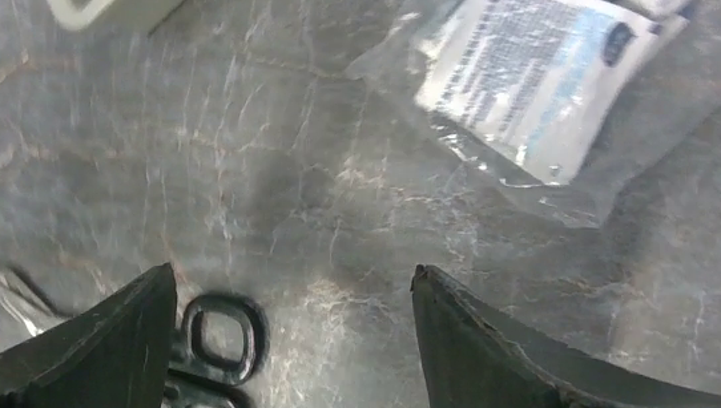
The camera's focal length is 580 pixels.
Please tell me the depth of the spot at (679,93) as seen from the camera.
0.163 m
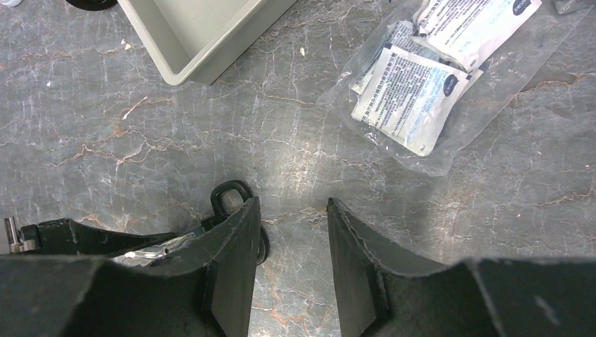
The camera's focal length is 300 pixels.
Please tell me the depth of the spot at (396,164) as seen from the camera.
0.183 m
